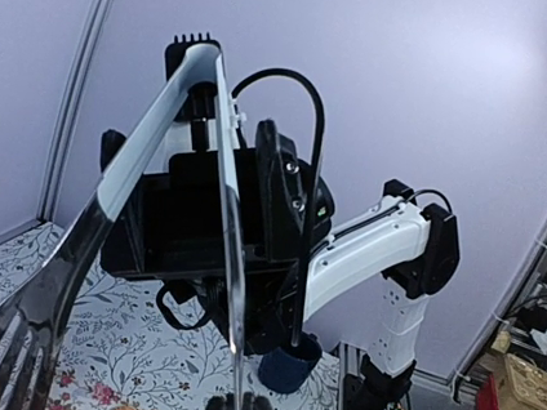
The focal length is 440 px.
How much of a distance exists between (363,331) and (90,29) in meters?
0.876

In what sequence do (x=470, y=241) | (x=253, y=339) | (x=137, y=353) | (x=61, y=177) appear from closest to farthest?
1. (x=253, y=339)
2. (x=137, y=353)
3. (x=470, y=241)
4. (x=61, y=177)

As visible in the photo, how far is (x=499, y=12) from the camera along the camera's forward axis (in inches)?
28.06

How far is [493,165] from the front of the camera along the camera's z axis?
78.7 centimetres

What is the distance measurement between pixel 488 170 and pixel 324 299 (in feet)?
1.847

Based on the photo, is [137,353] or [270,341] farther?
[137,353]

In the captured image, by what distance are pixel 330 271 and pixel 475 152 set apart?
21.51 inches

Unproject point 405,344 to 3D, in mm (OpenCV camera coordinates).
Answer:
(188, 196, 582)

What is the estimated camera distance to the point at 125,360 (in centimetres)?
62.8

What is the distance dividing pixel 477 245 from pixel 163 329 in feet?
2.073

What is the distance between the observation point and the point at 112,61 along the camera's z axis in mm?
844

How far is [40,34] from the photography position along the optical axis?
671mm

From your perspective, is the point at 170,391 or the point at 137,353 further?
the point at 137,353

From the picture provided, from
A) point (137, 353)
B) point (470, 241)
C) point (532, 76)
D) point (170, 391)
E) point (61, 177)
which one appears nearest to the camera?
point (170, 391)

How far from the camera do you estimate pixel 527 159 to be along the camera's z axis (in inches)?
30.43

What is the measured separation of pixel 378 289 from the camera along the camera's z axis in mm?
907

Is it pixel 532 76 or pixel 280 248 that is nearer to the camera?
pixel 280 248

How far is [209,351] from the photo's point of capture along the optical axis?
739 mm

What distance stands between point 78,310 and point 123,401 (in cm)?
21.2

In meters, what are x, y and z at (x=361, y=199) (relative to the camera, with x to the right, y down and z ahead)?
(0.171, -0.011, 0.844)

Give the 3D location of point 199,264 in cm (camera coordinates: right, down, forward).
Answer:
(-3.8, 3.1, 22.1)

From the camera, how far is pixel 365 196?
84.1cm

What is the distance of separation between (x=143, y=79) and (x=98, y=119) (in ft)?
0.454
